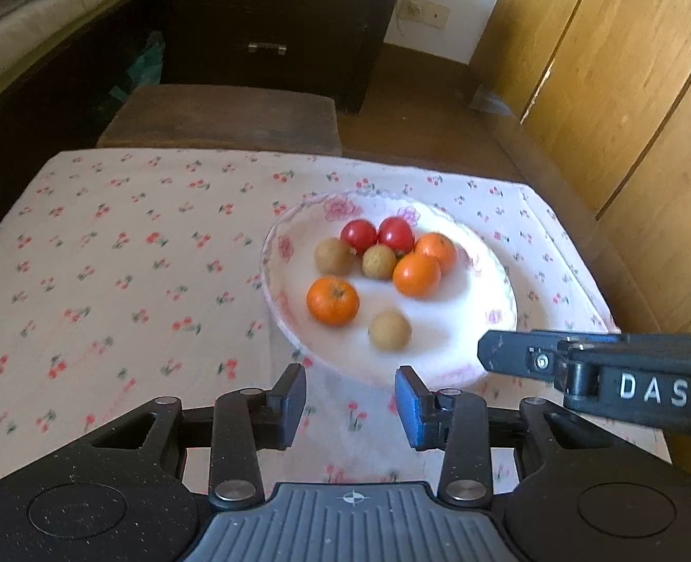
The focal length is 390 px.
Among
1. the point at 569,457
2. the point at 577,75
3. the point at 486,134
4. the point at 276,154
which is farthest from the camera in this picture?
the point at 486,134

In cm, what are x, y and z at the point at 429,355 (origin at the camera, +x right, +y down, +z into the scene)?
(5.7, 5.0, 26.0)

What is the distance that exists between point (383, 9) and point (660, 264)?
2.732ft

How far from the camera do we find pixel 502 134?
111.1 cm

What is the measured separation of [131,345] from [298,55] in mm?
865

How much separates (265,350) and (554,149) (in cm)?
96.7

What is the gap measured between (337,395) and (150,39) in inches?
34.61

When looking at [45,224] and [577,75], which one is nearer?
[45,224]

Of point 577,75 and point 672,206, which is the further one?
point 577,75

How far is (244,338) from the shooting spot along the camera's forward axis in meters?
0.246

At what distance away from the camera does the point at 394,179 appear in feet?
1.293

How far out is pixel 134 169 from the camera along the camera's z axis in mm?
332

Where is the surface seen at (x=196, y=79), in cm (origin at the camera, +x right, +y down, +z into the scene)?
(-37.6, -50.5, 84.1)

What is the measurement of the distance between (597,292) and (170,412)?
0.410 meters

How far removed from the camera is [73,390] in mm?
188

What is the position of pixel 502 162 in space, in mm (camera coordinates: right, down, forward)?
(468, -355, 1066)

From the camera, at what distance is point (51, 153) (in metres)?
0.377

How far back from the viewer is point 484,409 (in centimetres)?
9.1

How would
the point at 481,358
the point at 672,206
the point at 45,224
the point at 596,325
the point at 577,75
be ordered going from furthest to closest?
the point at 577,75 > the point at 672,206 > the point at 596,325 > the point at 45,224 > the point at 481,358

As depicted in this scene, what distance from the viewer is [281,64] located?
860 millimetres

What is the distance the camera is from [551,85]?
34.21 inches

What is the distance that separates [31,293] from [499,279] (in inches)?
14.07

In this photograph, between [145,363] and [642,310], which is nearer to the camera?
[145,363]
